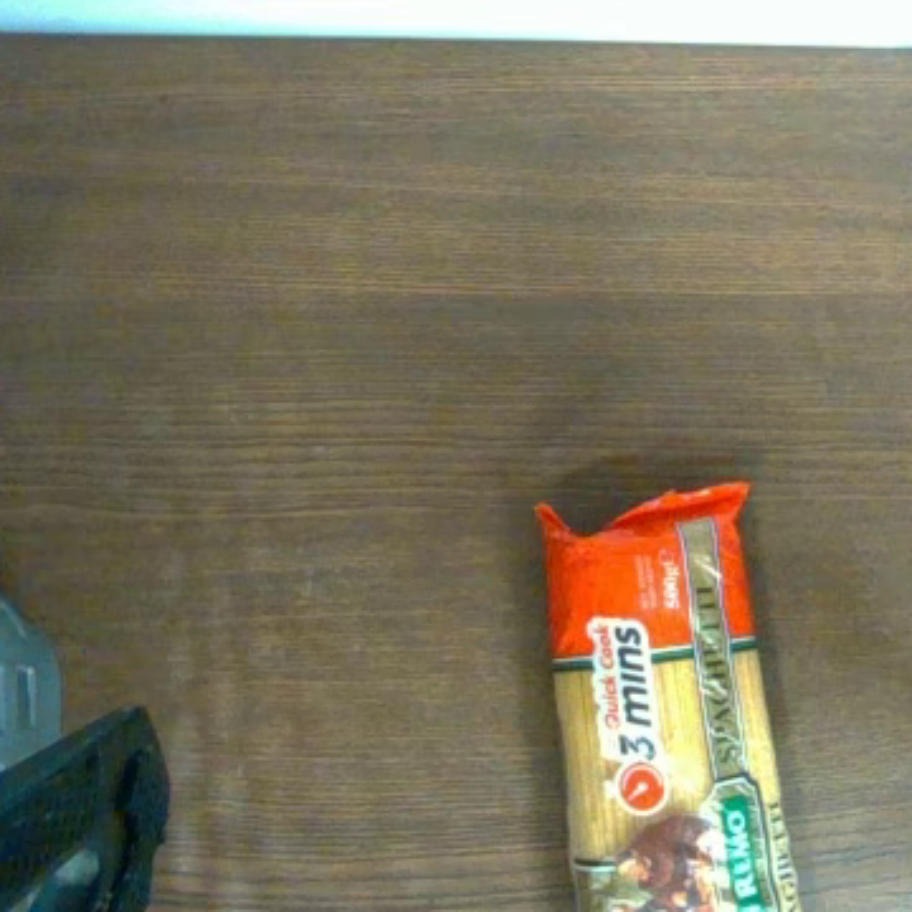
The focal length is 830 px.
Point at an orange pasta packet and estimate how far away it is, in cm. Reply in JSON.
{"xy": [677, 824], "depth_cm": 31.1}
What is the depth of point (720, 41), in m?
0.447
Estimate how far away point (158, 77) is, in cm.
41.7
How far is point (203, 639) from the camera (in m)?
0.350
